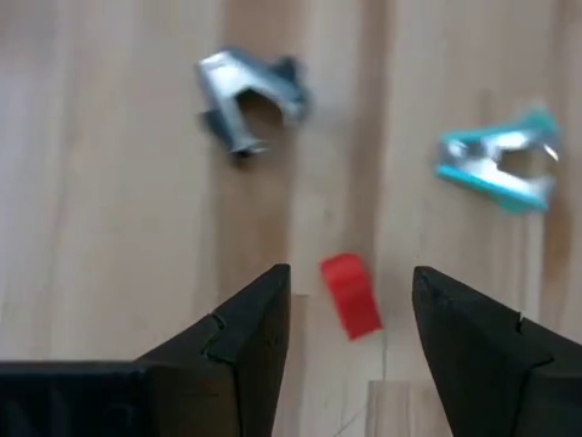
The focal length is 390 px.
Along the viewing direction, how far away is the red stapler near [349, 295]? Use a full sentence.
Looking through the camera, the red stapler near [349, 295] is about 17.5 centimetres away.
does the point at [414, 216] exceed 40 centimetres in distance from the camera
No.
What's the camera's distance to the point at [22, 166]? Use a full sentence.
The distance between the lens and the point at [22, 166] is 19.3 centimetres.
Guess how far the point at [306, 153] is from the lens. Use a full sentence.
Looking through the camera, the point at [306, 153] is about 19.7 centimetres away.
What's the range from the camera to the point at [300, 317]? Use a full sentence.
From the viewpoint of this photo, the point at [300, 317] is 19.2 centimetres away.
